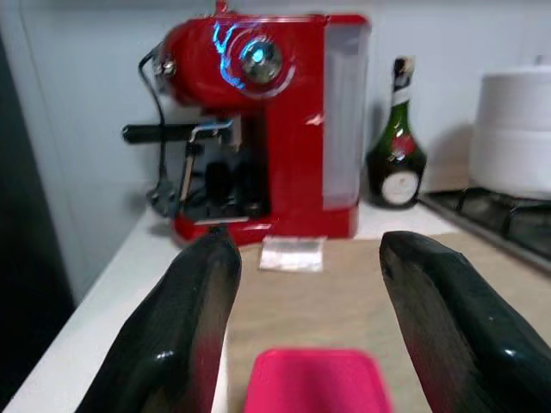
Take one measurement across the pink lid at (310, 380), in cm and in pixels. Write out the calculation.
Physical size ≈ 6.3 cm
Edges: (250, 380), (384, 380)
Apparent size = 384 - 250 = 134 px
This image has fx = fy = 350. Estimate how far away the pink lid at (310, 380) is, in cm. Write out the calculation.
Distance from the camera = focal length × physical size / apparent size = 350 × 6.3 / 134 = 16.5 cm
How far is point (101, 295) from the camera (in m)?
0.367
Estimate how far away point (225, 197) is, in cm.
53.3
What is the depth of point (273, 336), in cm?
29.7
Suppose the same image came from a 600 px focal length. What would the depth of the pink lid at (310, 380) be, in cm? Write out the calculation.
Distance from the camera = focal length × physical size / apparent size = 600 × 6.3 / 134 = 28.2 cm
